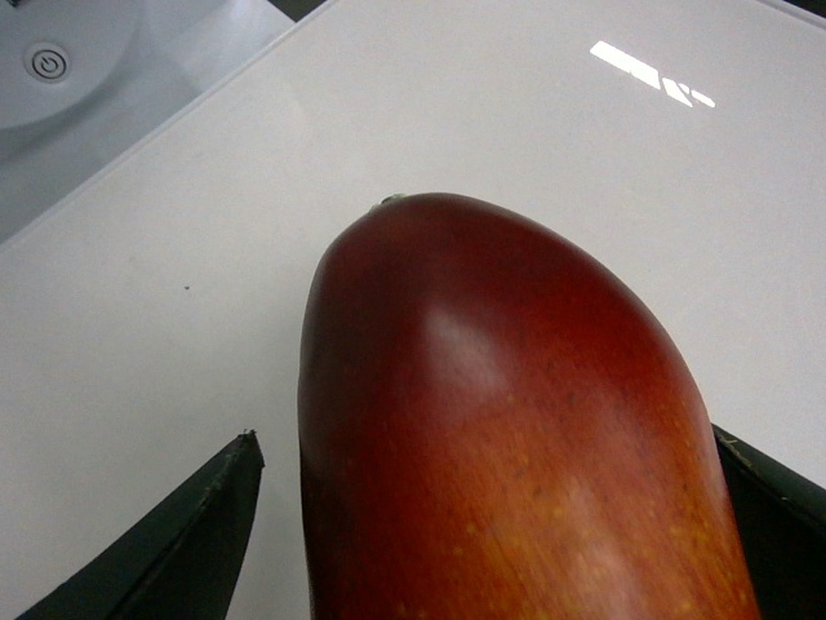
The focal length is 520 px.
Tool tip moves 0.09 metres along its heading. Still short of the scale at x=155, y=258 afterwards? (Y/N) N.
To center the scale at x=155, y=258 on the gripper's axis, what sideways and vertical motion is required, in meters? Left: 0.084 metres; up: 0.011 metres.
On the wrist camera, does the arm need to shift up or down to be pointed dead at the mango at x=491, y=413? Up.
